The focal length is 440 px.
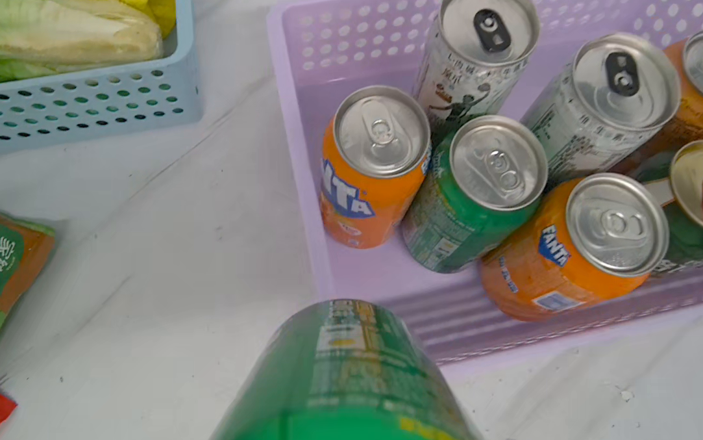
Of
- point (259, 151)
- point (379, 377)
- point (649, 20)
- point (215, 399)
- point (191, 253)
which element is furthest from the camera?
point (649, 20)

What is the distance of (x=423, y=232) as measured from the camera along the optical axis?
0.287m

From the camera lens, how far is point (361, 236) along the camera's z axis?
298mm

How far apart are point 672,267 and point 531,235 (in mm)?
92

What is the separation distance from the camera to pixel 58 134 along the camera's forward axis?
1.076 feet

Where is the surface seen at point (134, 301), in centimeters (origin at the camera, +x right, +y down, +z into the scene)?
(-16.0, 5.7, 30.9)

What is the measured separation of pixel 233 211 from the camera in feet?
1.110

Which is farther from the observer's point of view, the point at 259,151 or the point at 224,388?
the point at 259,151

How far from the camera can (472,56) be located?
232 millimetres

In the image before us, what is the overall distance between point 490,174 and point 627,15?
272 mm

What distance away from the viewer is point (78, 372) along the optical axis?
0.952ft

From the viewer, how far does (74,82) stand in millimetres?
279

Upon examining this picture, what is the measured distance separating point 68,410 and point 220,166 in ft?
0.643

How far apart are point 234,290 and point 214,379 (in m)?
0.060

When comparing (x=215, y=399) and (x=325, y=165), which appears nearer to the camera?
(x=325, y=165)

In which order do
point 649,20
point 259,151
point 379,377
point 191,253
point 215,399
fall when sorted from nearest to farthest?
point 379,377 → point 215,399 → point 191,253 → point 259,151 → point 649,20

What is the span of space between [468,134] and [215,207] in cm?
19.6

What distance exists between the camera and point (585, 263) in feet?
0.755

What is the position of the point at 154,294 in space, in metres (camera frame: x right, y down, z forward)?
(-0.146, 0.052, 0.312)

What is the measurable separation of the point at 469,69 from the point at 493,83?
1.6 centimetres

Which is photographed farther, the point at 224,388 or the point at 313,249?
the point at 224,388

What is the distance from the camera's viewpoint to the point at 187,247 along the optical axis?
326 mm

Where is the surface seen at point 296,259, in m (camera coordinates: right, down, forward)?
(-0.043, 0.029, 0.332)
